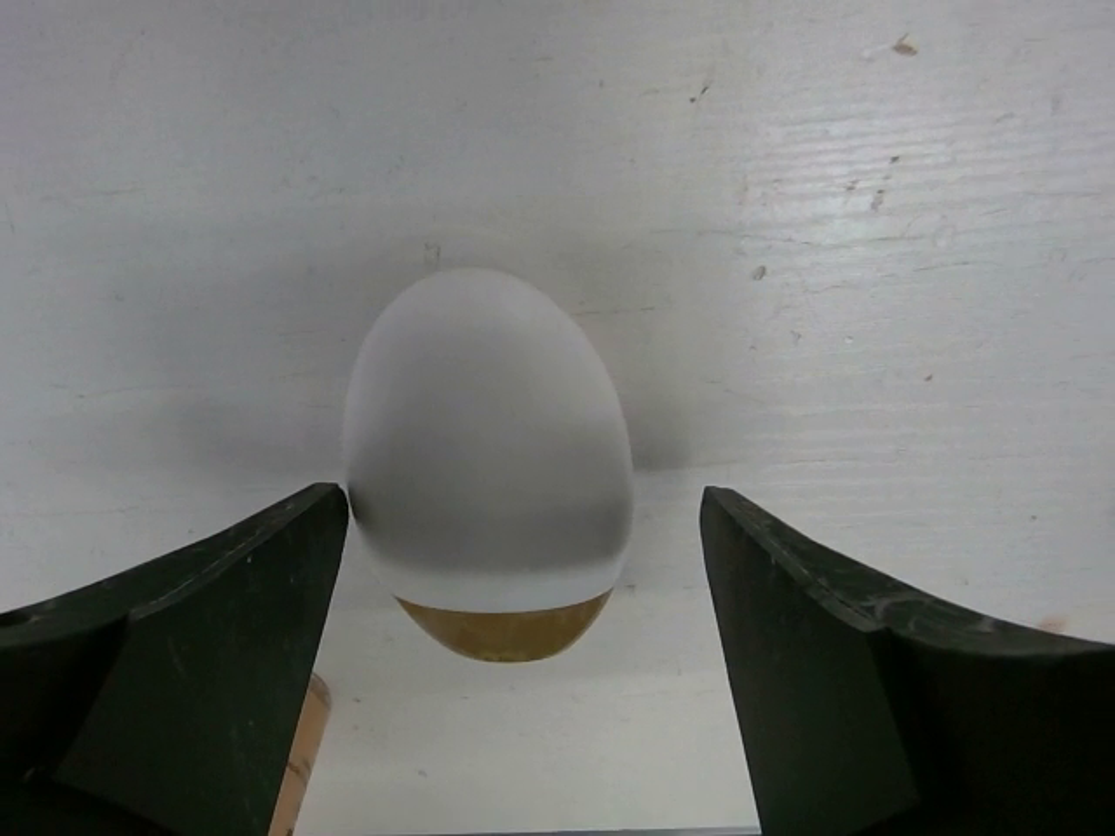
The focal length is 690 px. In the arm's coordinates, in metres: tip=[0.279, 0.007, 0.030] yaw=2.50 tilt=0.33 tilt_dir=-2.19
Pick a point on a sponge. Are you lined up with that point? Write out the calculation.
Sponge: at (488, 436)
Spot straight below the gripper: (519, 501)
Offset right in the picture ≈ -0.005 m
Offset up in the picture ≈ 0.017 m
Picture right, in the arm's axes = (cos(yaw), sin(yaw)) = (cos(2.50), sin(2.50)) = (-0.801, 0.598)
Picture up, in the arm's axes = (-sin(yaw), cos(yaw)) = (-0.598, -0.801)
Move = offset right × picture right + offset up × picture up = -0.005 × (-0.801, 0.598) + 0.017 × (-0.598, -0.801) = (-0.006, -0.017) m
New position = tip + move = (0.279, 0.007) + (-0.006, -0.017) = (0.273, -0.010) m
Distance to move = √((-0.006)² + (-0.017)²) = 0.018 m
Lined up (within 0.02 m)? 0.018 < 0.02, so yes
